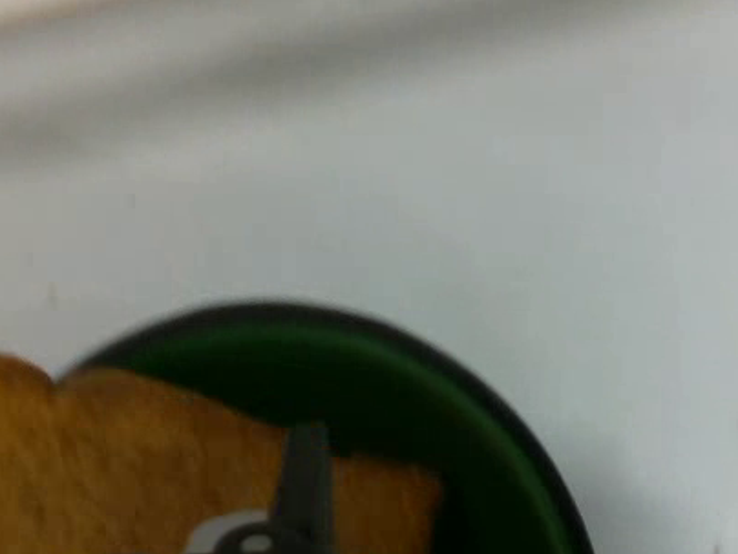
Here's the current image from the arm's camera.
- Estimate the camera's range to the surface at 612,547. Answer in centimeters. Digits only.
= 29.9
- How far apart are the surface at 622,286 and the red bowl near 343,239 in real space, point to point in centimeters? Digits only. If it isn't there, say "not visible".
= not visible
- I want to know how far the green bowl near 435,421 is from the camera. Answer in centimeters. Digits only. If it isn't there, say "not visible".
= 26.8
